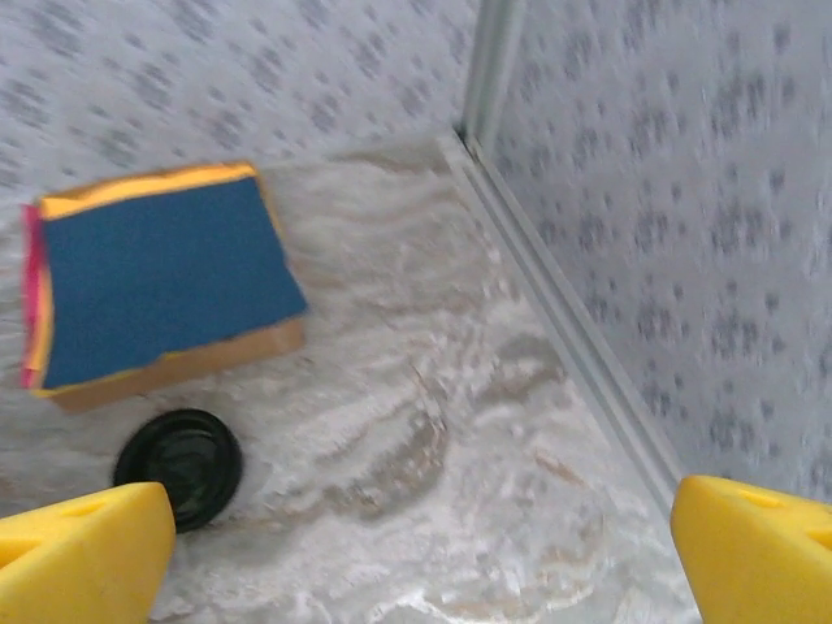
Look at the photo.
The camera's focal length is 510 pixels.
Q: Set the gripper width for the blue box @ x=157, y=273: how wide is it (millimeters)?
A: 223 millimeters
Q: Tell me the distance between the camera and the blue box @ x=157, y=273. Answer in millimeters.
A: 442 millimeters
